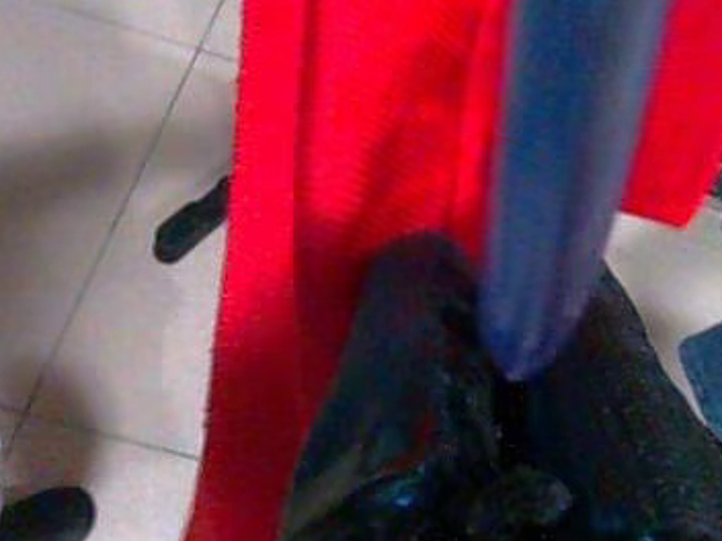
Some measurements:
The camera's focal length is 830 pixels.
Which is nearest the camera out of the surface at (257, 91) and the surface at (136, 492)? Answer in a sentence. The nearer to the camera, of the surface at (257, 91) and the surface at (136, 492), is the surface at (257, 91).
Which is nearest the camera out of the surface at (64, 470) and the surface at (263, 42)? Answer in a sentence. The nearer to the camera, of the surface at (64, 470) and the surface at (263, 42), is the surface at (263, 42).
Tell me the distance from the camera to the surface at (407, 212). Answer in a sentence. The distance between the lens and the surface at (407, 212) is 3.8 inches.
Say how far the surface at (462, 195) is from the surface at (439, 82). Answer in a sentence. Measured in 3D, the distance from the surface at (462, 195) to the surface at (439, 82) is 0.5 inches.
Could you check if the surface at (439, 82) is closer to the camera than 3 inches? no
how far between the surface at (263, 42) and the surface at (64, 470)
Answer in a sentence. As the crow flies, the surface at (263, 42) to the surface at (64, 470) is 31.6 inches.
